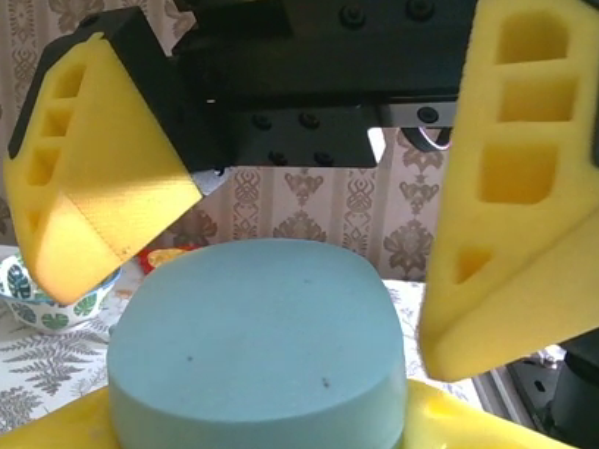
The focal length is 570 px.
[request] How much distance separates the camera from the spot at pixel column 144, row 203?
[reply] 15 centimetres or so.
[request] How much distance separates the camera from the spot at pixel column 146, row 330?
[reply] 7 centimetres or so.
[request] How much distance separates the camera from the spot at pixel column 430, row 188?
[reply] 71 centimetres or so.
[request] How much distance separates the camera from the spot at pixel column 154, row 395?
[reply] 6 centimetres or so.
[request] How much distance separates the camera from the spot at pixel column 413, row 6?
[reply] 13 centimetres or so.
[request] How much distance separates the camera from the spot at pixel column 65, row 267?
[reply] 13 centimetres or so.
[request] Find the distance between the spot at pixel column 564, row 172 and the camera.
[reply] Around 8 centimetres.
